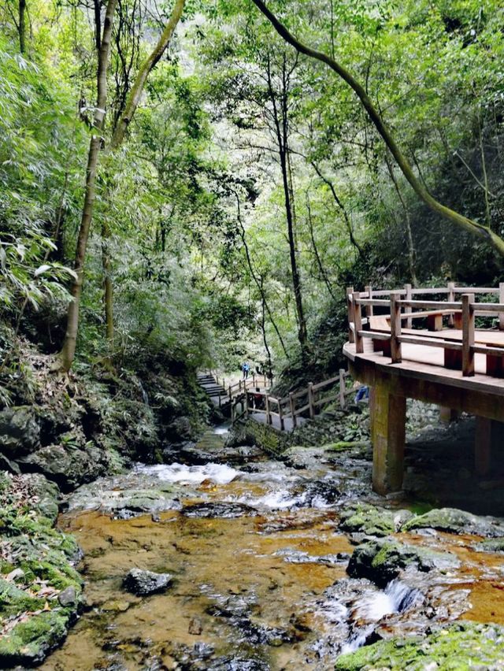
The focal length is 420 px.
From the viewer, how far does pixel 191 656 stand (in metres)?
3.70

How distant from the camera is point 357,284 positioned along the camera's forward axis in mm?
17641

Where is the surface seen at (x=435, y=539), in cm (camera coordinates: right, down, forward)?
(221, 245, 507)

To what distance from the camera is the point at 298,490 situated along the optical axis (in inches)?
319

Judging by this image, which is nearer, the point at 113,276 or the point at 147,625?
the point at 147,625

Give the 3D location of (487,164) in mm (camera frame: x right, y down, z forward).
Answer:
(7059, -5144, 12688)

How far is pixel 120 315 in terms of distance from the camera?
535 inches

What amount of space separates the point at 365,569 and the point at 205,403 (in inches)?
667

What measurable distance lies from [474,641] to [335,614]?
1.70 metres

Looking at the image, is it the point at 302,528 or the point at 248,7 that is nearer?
the point at 302,528

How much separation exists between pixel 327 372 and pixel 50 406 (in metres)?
10.5

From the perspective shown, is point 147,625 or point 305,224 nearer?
point 147,625

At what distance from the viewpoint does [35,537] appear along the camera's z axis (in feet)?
17.4

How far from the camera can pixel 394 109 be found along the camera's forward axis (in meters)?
12.9

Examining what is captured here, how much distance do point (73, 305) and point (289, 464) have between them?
6071mm

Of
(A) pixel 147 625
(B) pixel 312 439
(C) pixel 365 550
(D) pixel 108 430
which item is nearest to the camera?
(A) pixel 147 625

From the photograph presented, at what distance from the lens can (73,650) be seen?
12.5ft

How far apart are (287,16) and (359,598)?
572 inches

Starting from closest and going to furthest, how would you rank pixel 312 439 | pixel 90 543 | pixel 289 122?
1. pixel 90 543
2. pixel 312 439
3. pixel 289 122

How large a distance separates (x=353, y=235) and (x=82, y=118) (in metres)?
13.6

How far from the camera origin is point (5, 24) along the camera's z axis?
10078 mm

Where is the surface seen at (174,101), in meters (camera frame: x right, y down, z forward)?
(-3.04, -9.19, 16.58)

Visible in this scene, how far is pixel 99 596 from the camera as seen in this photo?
4676 mm
